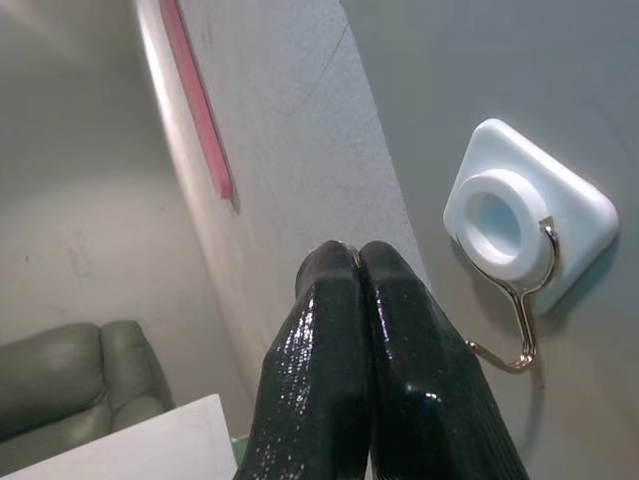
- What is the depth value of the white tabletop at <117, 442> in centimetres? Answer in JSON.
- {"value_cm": 89.4}
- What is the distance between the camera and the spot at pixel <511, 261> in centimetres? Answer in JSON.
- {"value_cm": 10.1}
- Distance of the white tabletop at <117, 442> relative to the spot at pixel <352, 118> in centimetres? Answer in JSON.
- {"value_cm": 98.4}
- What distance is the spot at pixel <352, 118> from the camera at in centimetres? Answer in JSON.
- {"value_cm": 18.3}
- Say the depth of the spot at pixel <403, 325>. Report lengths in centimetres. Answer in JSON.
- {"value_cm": 6.5}
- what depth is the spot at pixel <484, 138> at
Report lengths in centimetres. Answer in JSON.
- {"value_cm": 10.5}
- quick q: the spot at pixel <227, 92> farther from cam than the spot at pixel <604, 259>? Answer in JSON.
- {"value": true}
